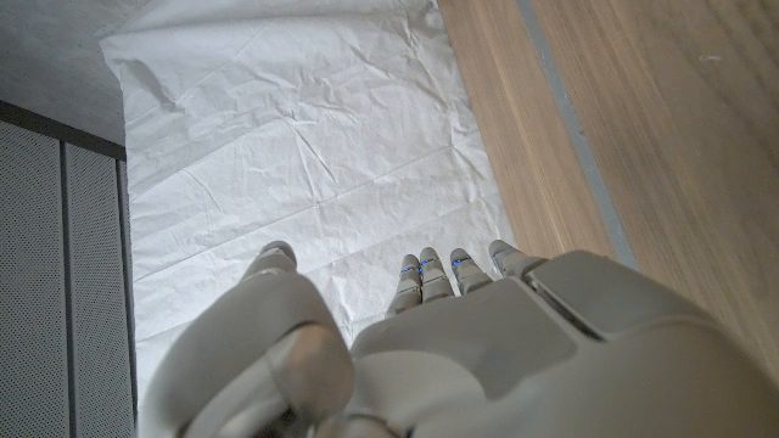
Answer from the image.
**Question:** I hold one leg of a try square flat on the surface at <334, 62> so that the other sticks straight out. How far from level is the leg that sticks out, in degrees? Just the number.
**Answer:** 5

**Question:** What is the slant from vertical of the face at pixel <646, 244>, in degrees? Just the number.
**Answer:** 90

